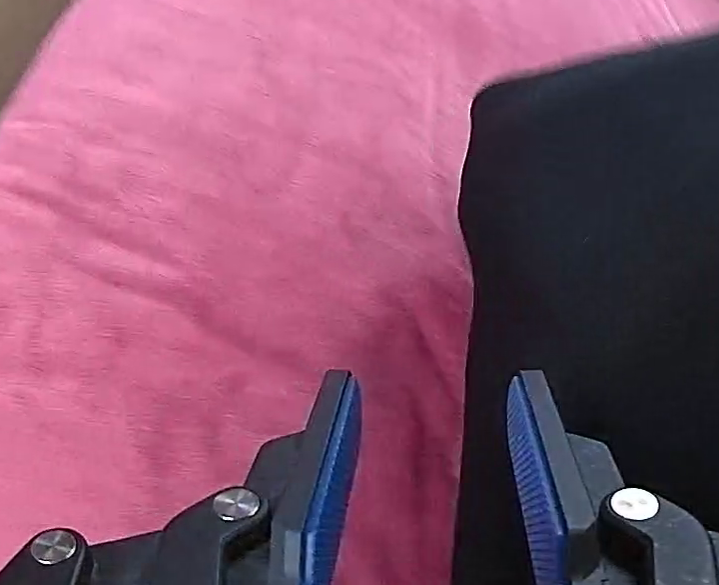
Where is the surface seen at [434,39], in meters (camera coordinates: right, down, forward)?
(0.046, -0.158, 0.362)

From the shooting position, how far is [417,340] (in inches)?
10.36

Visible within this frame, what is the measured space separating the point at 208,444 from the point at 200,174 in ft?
0.36

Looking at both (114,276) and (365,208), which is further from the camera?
(365,208)

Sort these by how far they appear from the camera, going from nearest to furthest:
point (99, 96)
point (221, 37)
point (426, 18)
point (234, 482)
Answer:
point (234, 482) < point (99, 96) < point (221, 37) < point (426, 18)

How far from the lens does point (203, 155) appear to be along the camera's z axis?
0.834 ft

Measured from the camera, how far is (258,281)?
0.24 meters

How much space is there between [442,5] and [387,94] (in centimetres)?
12.1

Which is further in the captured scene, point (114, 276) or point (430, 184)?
point (430, 184)

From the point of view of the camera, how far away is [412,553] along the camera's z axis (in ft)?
0.73

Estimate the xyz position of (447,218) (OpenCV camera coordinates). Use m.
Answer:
(0.043, -0.036, 0.295)

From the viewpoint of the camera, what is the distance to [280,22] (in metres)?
0.31

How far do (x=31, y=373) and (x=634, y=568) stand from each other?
190mm

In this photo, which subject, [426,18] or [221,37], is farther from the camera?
[426,18]

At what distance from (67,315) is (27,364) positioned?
0.92 inches

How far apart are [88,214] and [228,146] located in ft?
0.24

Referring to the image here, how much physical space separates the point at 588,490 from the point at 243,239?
191mm

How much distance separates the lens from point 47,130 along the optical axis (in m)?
0.23

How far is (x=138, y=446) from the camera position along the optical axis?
19.5 cm

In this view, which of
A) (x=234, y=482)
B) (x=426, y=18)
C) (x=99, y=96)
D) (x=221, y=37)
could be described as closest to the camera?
(x=234, y=482)

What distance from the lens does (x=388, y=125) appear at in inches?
12.18

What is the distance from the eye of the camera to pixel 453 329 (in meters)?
0.27

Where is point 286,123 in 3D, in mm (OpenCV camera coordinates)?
(-36, -79, 282)
